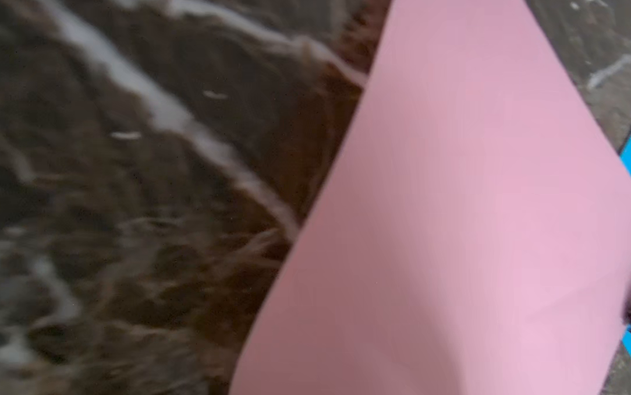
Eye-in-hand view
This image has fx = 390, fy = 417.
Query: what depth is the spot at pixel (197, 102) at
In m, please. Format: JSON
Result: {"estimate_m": 0.080}
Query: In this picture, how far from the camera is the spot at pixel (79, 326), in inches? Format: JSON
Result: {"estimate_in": 2.9}
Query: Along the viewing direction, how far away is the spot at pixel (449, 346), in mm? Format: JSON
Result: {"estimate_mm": 109}
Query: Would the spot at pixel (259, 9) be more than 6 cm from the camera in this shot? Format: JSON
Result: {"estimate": true}
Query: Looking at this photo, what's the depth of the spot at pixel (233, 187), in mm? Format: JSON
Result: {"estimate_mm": 83}
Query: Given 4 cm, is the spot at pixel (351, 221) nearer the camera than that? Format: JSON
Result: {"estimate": false}
